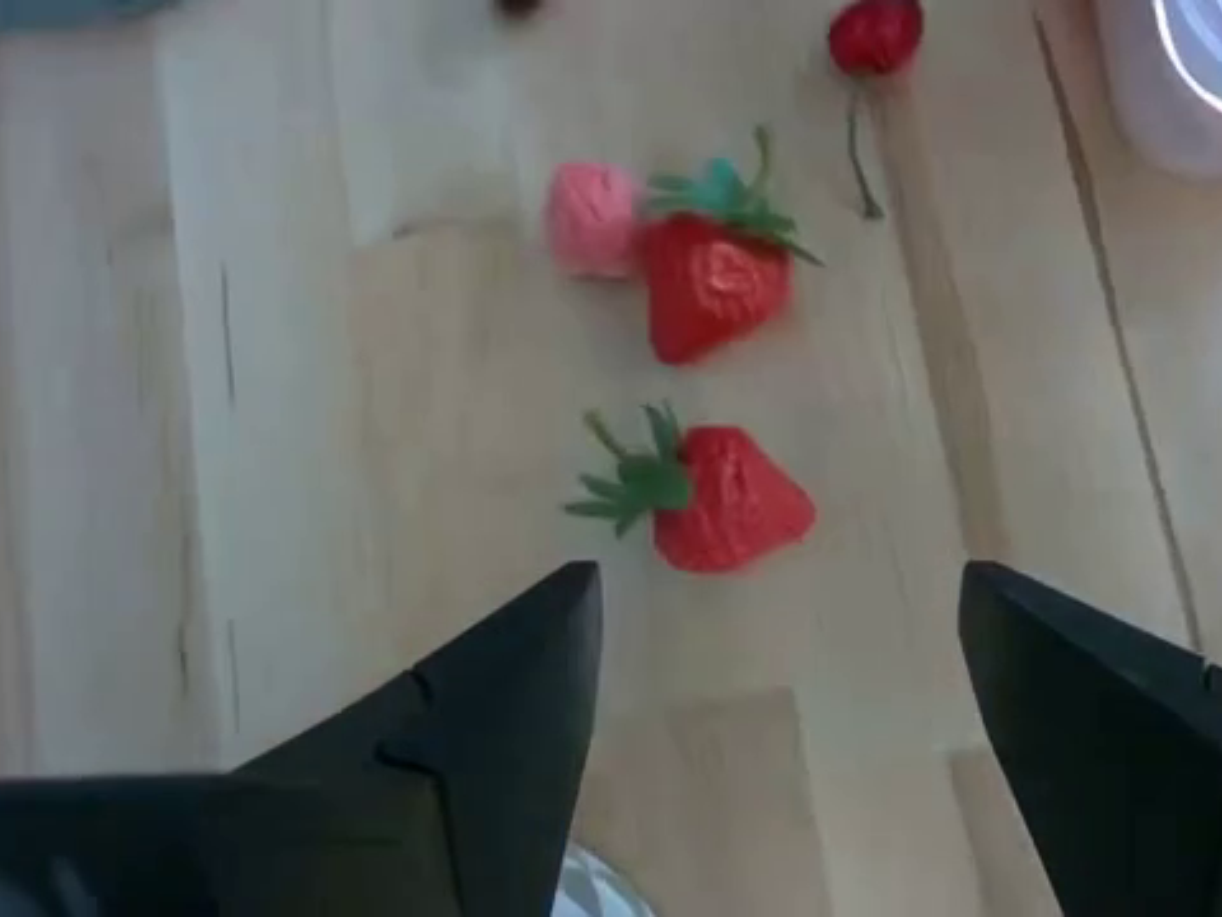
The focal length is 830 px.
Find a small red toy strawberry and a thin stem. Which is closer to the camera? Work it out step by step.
Small red toy strawberry: pixel (731, 508), depth ≈ 16.4 cm
Thin stem: pixel (856, 103), depth ≈ 19.7 cm
Compare the depths: 16.4 < 19.7
Closer to the camera: small red toy strawberry
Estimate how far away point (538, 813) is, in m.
0.078
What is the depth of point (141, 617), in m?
0.193
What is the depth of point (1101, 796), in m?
0.076
